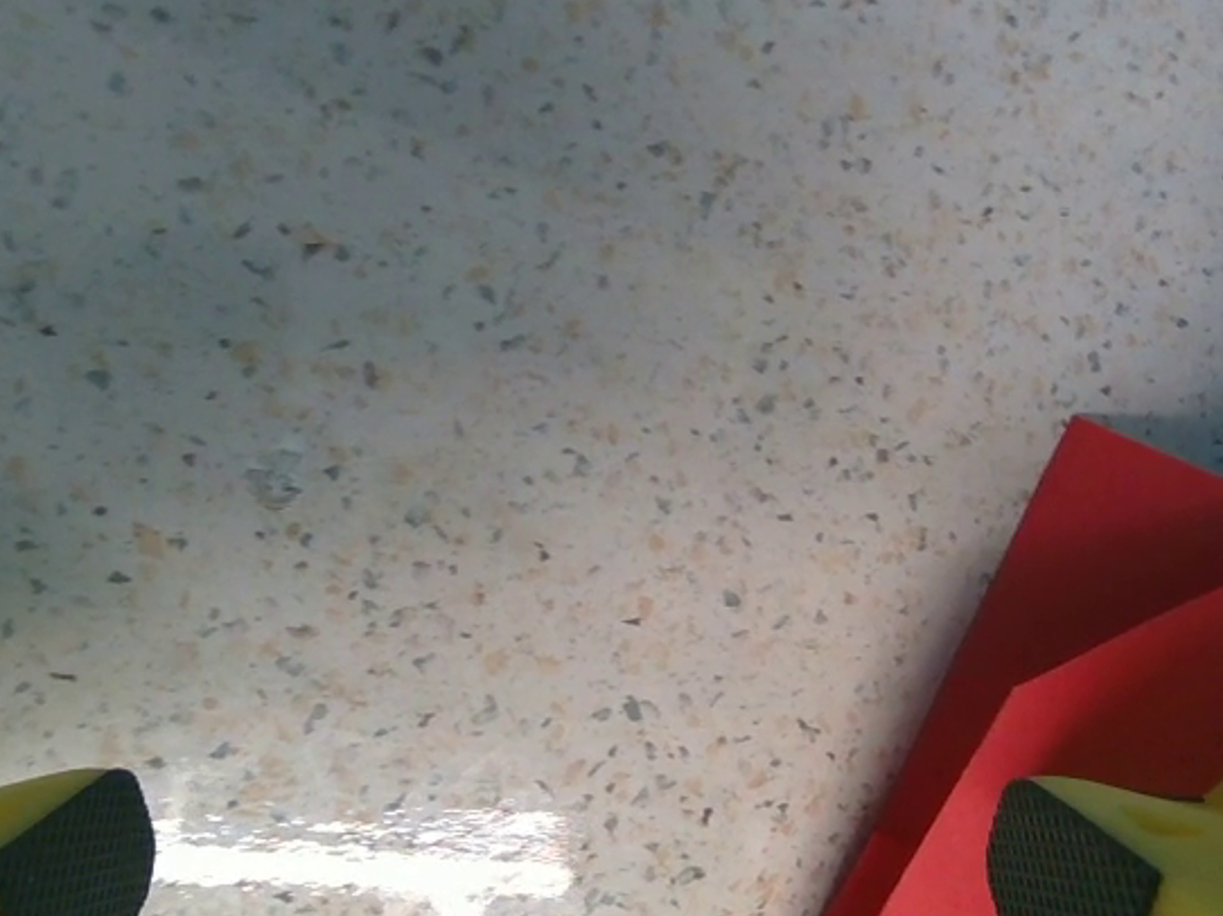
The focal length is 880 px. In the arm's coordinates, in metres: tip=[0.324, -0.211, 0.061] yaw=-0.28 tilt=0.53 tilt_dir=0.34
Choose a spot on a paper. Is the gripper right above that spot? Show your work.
Paper: at (1097, 632)
Going straight down, the gripper lands at: (431, 662)
Error right in the image: about 0.134 m
Error up in the image: about -0.008 m (as if seen from straight overhead; perspective puts the point's pixel above the landing spot)
Image right, in the arm's axes = (cos(yaw), sin(yaw)) = (cos(-0.28), sin(-0.28)) = (0.961, -0.276)
Image up, in the arm's axes = (-sin(yaw), cos(yaw)) = (0.276, 0.961)
Move = error right * image right + error up * image up = 0.134 * (0.961, -0.276) + (-0.008) * (0.276, 0.961) = (0.127, -0.045) m
Target = tip + move = (0.324, -0.211) + (0.127, -0.045) = (0.451, -0.256) m
Length of the move = sqrt(0.127^2 + (-0.045)^2) = 0.135 m
Lined up (within 0.02 m)? 0.135 >= 0.02, so no
